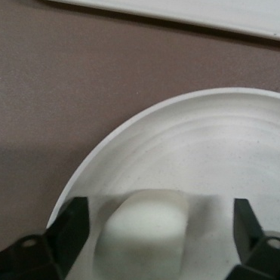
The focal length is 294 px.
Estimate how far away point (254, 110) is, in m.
0.155
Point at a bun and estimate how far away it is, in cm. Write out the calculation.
Pixel: (142, 226)
Edge pixels: (98, 238), (186, 238)
Apparent span = 186 - 98 = 88 px
Physical span ≈ 4.2 cm
Depth = focal length × physical span / apparent span = 294 × 4.2 / 88 = 14.0 cm
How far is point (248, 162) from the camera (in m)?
0.164
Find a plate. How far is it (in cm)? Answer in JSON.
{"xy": [275, 151], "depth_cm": 16.3}
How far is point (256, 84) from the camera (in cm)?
17.7
